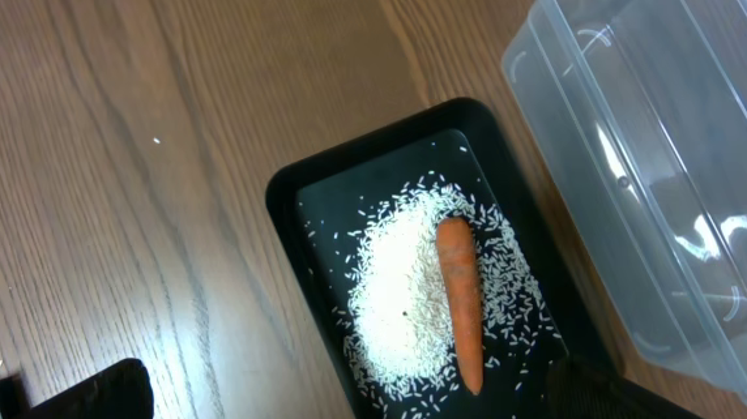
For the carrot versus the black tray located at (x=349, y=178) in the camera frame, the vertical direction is down.
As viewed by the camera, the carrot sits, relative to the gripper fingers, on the right.
